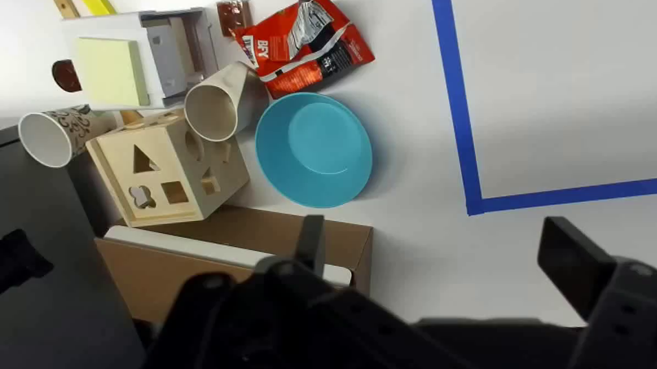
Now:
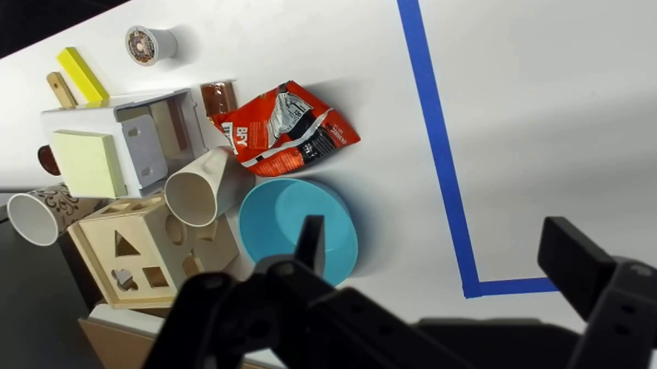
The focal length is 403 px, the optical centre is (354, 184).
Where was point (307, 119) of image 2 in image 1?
[327, 31]
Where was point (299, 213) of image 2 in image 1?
[313, 134]
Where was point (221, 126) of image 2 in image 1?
[241, 39]
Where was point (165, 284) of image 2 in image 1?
[184, 199]
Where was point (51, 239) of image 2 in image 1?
[64, 161]
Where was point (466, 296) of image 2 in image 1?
[469, 213]
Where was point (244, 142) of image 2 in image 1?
[265, 54]
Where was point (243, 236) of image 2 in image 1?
[259, 156]
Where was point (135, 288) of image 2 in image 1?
[152, 205]
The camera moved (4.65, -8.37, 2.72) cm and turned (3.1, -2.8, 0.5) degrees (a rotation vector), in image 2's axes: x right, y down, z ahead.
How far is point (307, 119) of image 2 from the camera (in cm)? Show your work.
Same point in image 1: (327, 31)
Lens distortion: small
Corrected for the turn = (327, 31) rotated by (-3.1, 2.8, -0.5) degrees = (346, 56)
Shift in y = 56 - 119 = -63 px
Pixels from centre = 56 - 184 = -128 px
Depth = (focal length · move down - pixels from centre · move ahead) / shift = (403 · (-8.37) - (-128) · 2.72) / (-63) = (-3373.11 - (-348.16)) / (-63) = -3024.95 / (-63) = 48.0 cm
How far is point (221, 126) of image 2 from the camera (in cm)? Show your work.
Same point in image 1: (241, 39)
Lens distortion: small
Corrected for the turn = (241, 39) rotated by (-3.1, 2.8, -0.5) degrees = (263, 66)
Shift in y = 66 - 126 = -60 px
Pixels from centre = 66 - 184 = -118 px
Depth = (focal length · move down - pixels from centre · move ahead) / shift = (403 · (-8.37) - (-118) · 2.72) / (-60) = (-3373.11 - (-320.96)) / (-60) = -3052.15 / (-60) = 50.9 cm
